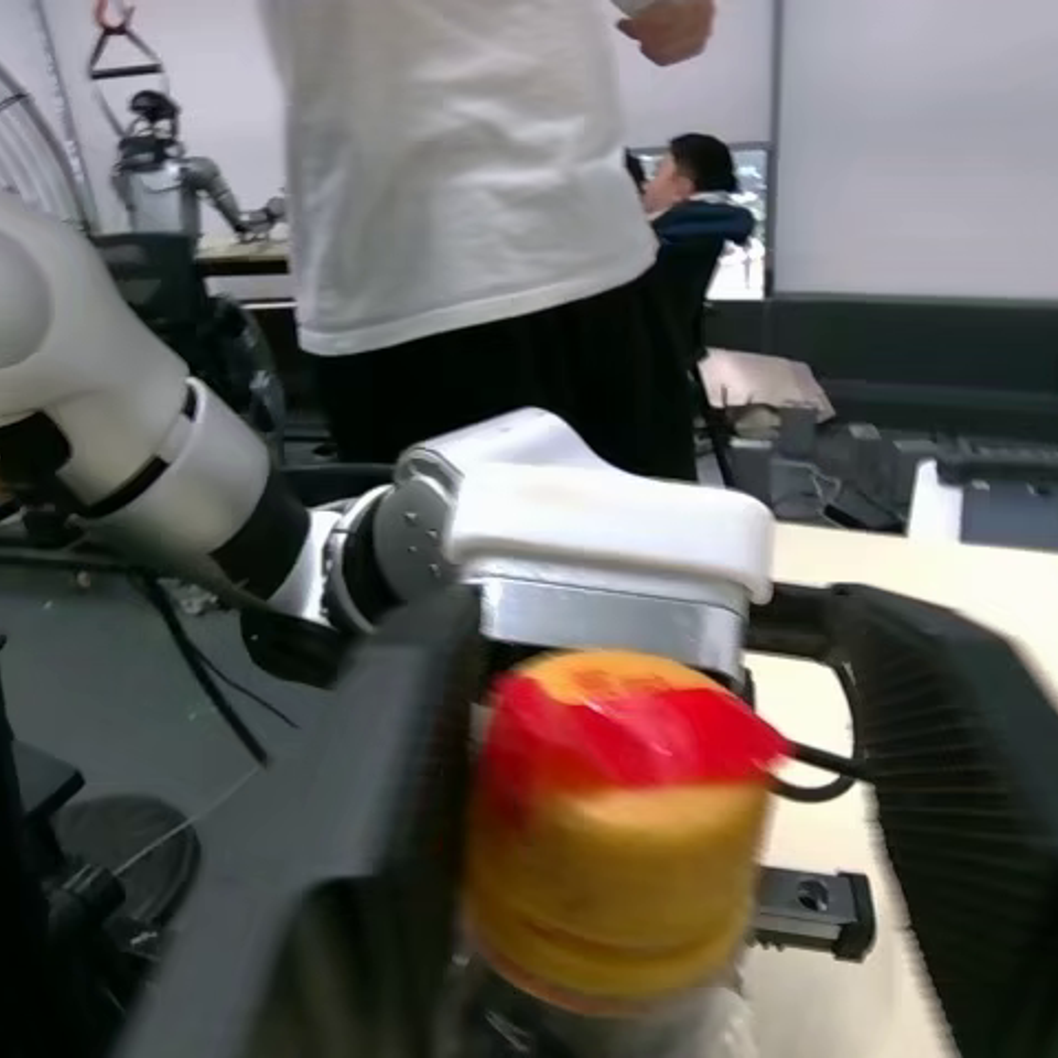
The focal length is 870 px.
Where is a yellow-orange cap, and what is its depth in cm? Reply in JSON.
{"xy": [620, 851], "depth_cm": 7.3}
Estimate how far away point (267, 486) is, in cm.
31.3
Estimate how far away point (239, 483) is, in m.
0.303
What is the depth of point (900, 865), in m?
0.087
